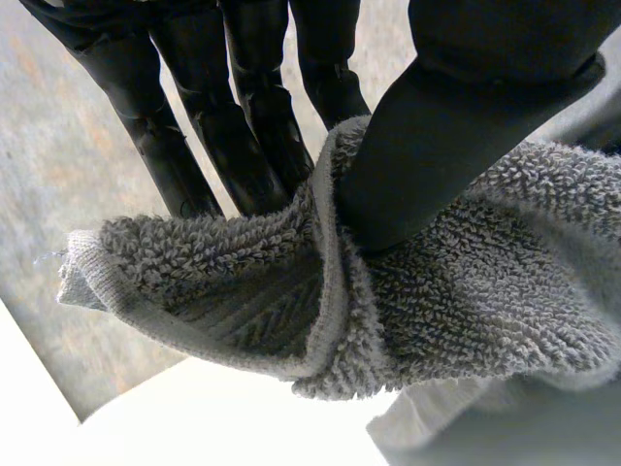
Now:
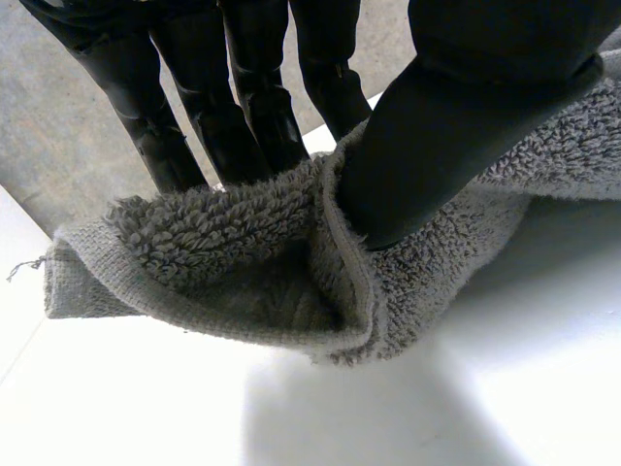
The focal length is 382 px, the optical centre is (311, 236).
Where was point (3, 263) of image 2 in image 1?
[14, 428]
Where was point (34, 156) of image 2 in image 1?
[62, 313]
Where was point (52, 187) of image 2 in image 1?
[73, 341]
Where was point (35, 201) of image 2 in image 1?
[54, 354]
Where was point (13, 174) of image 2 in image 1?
[40, 329]
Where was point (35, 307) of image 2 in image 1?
out of view
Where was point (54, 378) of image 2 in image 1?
out of view
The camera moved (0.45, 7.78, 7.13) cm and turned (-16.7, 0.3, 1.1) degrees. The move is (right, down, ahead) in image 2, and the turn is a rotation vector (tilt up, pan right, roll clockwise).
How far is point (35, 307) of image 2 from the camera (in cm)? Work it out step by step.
In image 1: out of view, so can't triangulate
Estimated depth ≈ 53.1 cm
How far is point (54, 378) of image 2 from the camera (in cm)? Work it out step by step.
In image 1: out of view, so can't triangulate
Estimated depth ≈ 37.9 cm
